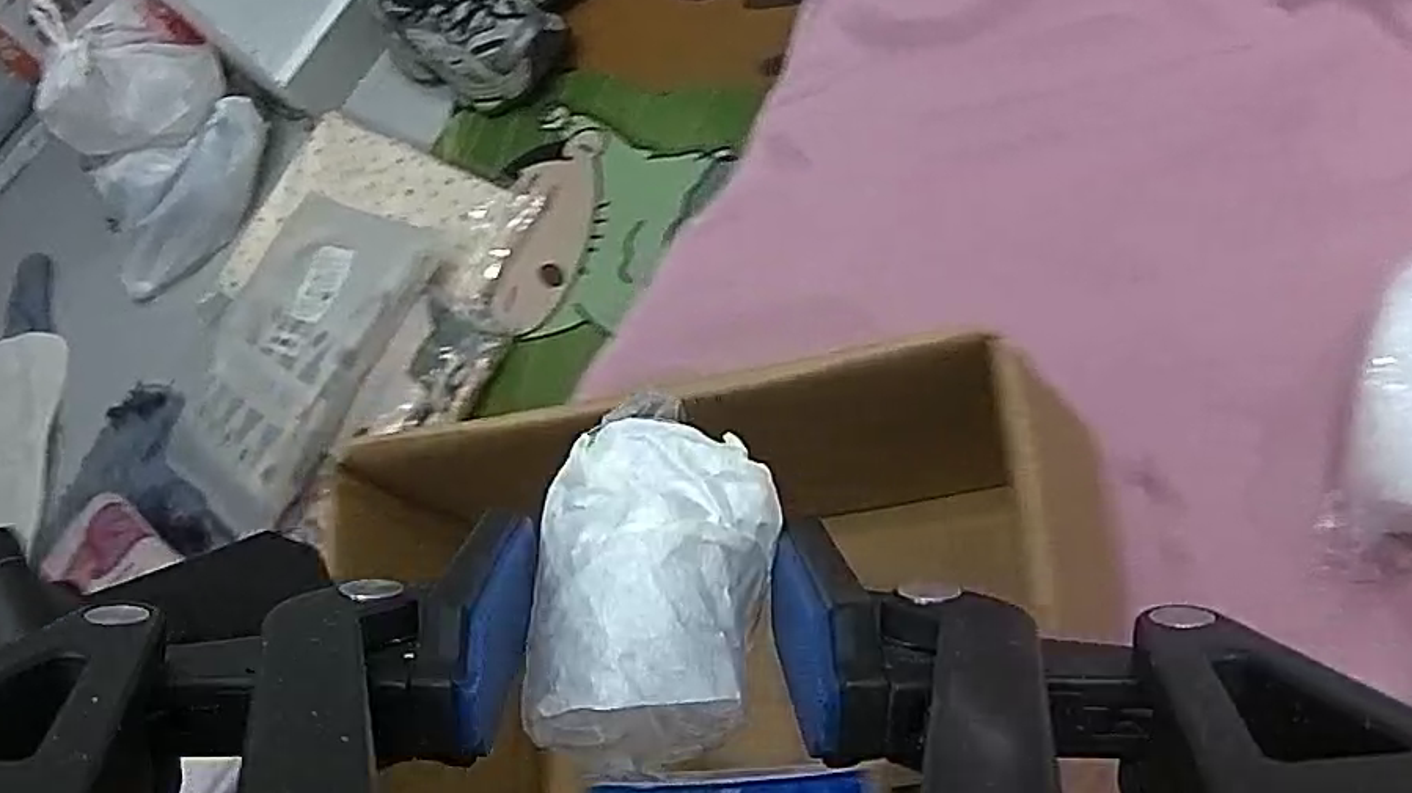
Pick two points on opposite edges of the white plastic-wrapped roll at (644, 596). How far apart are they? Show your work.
True span ≈ 4.4 cm
Opposite edges: (603, 780), (683, 424)
Span in pixels = sqrt((683 - 603)^2 + (780 - 424)^2) = 365 px
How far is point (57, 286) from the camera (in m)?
1.39
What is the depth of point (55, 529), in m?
1.15
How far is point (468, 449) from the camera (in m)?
0.25
